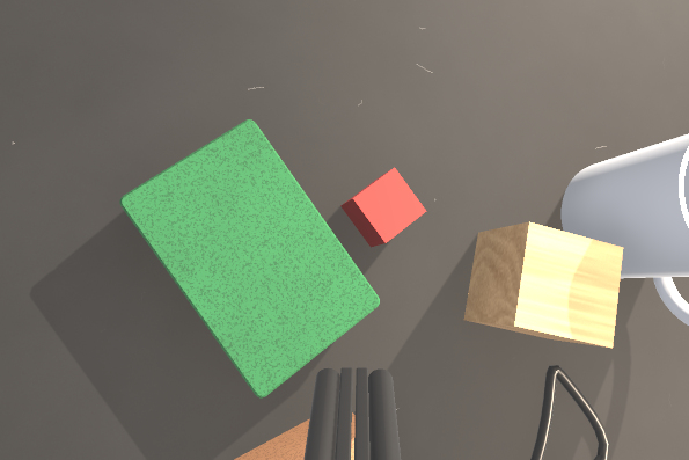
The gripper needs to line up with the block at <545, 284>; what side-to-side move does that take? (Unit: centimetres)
Approximately 9.2 cm to the right.
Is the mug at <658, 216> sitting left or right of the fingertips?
I'm going with right.
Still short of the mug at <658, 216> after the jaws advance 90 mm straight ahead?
Yep.
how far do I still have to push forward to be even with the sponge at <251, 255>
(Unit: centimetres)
Still 15.9 cm.
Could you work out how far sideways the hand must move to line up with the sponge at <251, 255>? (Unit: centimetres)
Just about 5.0 cm to the left.
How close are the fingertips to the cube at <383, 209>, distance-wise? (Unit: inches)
Looks like 7.4 in.
